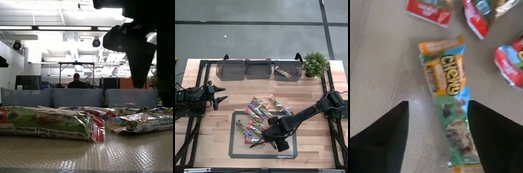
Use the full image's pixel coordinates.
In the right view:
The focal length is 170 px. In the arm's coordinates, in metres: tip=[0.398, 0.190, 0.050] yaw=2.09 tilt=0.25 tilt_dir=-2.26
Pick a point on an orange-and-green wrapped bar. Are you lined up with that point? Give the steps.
Orange-and-green wrapped bar: pixel (448, 96)
Going straight down, the gripper lands at: (437, 92)
Offset right in the image: about 0.010 m
Offset up in the image: about -0.003 m
Image right, in the arm's axes = (cos(yaw), sin(yaw)) = (cos(2.09), sin(2.09)) = (-0.496, 0.868)
Image up, in the arm's axes = (-sin(yaw), cos(yaw)) = (-0.868, -0.496)
Move = offset right * image right + offset up * image up = 0.010 * (-0.496, 0.868) + (-0.003) * (-0.868, -0.496) = (-0.002, 0.010) m
New position = tip + move = (0.398, 0.190) + (-0.002, 0.010) = (0.396, 0.200) m
Length of the move = sqrt((-0.002)^2 + 0.010^2) = 0.010 m
Lined up (within 0.02 m)? 0.010 < 0.02, so yes
